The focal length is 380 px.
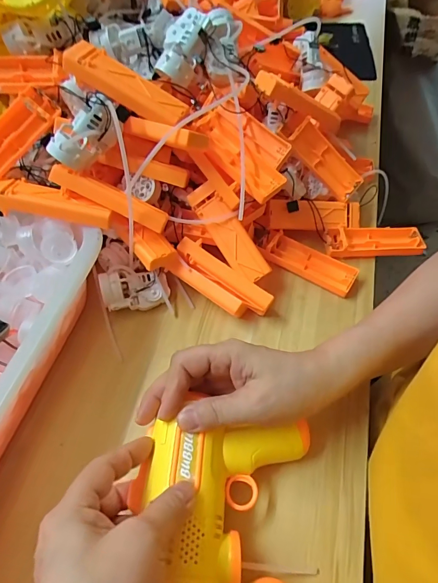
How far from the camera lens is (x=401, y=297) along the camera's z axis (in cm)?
31.2

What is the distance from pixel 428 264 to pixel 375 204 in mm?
165

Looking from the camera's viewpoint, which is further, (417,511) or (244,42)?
(244,42)

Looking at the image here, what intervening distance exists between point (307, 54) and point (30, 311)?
42.2cm

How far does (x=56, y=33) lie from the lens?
0.368 meters

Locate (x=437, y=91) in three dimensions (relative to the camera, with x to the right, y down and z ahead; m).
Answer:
(0.596, -0.547, 1.023)

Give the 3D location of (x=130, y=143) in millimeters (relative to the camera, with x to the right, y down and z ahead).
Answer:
(-85, -143, 362)

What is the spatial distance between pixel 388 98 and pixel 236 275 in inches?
37.73

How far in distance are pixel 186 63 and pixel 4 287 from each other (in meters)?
0.262

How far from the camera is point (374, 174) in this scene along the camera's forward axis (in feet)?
1.612

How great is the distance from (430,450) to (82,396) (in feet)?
1.020

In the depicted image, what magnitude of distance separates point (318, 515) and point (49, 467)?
0.799 ft

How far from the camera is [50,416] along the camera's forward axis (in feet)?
1.200

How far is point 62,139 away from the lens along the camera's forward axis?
321 mm

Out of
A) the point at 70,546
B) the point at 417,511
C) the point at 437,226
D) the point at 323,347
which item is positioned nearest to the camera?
the point at 70,546

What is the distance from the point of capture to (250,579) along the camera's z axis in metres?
0.247

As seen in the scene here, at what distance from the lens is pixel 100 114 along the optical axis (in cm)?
32.2

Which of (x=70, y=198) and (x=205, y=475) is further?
(x=70, y=198)

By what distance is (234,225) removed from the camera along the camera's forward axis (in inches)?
14.43

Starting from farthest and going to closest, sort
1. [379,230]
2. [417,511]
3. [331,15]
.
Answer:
[331,15] → [379,230] → [417,511]

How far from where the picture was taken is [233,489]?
0.906 feet

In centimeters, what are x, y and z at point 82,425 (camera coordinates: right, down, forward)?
(-13.7, 13.4, 37.7)

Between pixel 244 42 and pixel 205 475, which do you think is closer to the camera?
pixel 205 475
